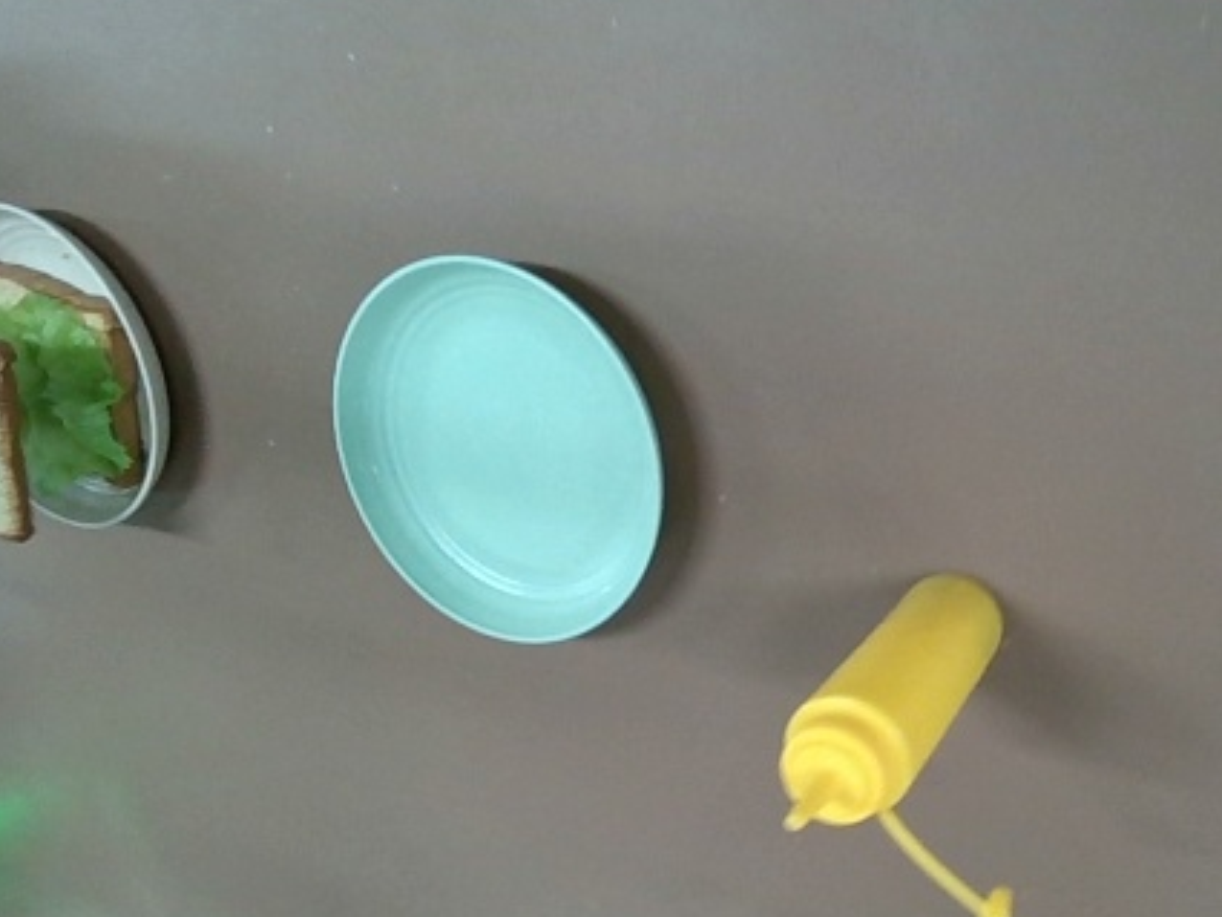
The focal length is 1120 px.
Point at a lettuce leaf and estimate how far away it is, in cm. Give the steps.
Position in the image: (61, 363)
Edge pixels: (9, 306), (101, 476)
Size in the image = √((101 - 9)² + (476 - 306)²) = 193 px
Physical size ≈ 11.1 cm
Distance = focal length × physical size / size in the image = 1120 × 11.1 / 193 = 64.4 cm
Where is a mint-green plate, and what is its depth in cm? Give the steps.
Position in the image: (495, 441)
Edge pixels: (408, 268), (588, 628)
Size in the image = √((588 - 408)² + (628 - 268)²) = 402 px
Physical size ≈ 19.6 cm
Distance = focal length × physical size / size in the image = 1120 × 19.6 / 402 = 54.6 cm
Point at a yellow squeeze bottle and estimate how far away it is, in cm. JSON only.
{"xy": [872, 722], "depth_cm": 37.4}
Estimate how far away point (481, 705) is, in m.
0.663
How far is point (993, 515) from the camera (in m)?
0.482
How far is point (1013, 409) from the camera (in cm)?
46.1
